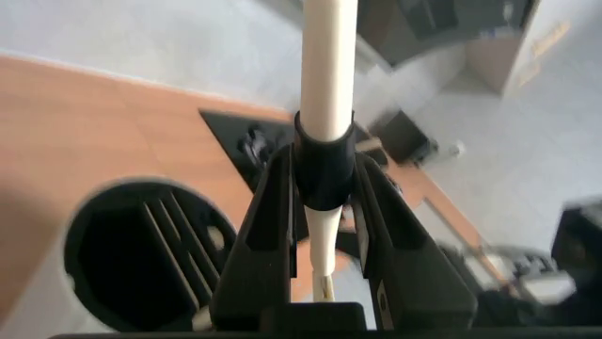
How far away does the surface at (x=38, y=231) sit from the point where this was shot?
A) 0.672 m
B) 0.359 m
B)
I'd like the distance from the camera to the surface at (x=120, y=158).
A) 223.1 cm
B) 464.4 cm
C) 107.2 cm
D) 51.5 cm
D)
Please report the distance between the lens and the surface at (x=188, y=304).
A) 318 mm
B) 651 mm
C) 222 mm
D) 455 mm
C)
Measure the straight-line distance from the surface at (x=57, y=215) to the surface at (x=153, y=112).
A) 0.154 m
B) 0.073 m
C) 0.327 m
C)
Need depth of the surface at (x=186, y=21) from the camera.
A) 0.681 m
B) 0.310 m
A)
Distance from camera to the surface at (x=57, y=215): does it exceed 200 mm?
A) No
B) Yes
B)
